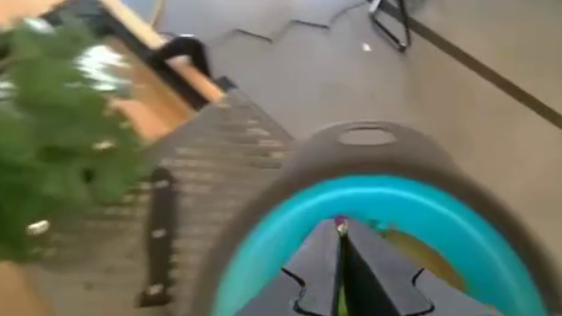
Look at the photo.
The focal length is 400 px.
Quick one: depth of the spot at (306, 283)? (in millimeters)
68 millimeters.

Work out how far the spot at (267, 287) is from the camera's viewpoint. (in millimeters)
67 millimeters.

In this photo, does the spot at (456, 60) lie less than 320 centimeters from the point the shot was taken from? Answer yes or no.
Yes.

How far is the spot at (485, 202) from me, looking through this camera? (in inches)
8.8 inches.

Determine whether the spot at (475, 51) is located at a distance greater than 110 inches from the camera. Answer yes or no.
No.

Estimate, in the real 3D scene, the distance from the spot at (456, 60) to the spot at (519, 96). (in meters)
0.300 meters.

